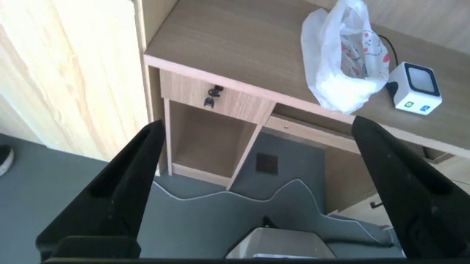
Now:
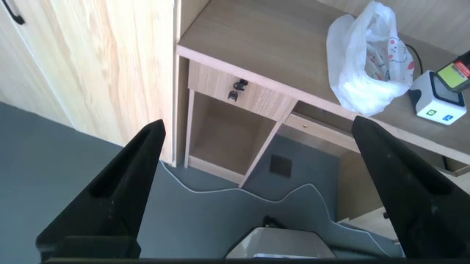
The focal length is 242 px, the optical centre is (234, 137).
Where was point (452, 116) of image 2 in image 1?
[428, 107]
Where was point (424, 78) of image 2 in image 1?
[399, 70]
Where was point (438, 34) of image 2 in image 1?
[409, 22]
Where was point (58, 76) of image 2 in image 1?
[19, 94]
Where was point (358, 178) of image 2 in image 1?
[343, 170]
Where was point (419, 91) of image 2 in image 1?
[396, 83]
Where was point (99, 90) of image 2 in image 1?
[67, 106]
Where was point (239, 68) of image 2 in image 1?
[212, 74]
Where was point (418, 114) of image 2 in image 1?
[397, 106]
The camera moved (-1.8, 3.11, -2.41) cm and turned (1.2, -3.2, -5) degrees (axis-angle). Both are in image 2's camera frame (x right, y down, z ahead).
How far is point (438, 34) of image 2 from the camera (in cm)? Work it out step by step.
Match in image 1: (409, 22)
Lens distortion: small
Without the rotation = (409, 22) rotated by (-1.2, 3.2, 5) degrees = (438, 40)
Parallax in y = 40 − 34 = 6 px, too small to triangulate
Estimated depth ≈ 77.0 cm
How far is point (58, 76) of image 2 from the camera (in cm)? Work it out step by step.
Match in image 1: (19, 94)
Lens distortion: small
Without the rotation = (19, 94) rotated by (-1.2, 3.2, 5) degrees = (47, 84)
Parallax in x = 47 − 58 = -11 px
Pixels from centre = 47 − 234 = -187 px
Depth = (focal length × move right − pixels from centre × move ahead) ÷ parallax = (242 × (-1.8) − (-187) × (-2.41)) ÷ (-11) = (-435.6 − 450.67) ÷ (-11) = -886.27 ÷ (-11) = 80.6 cm
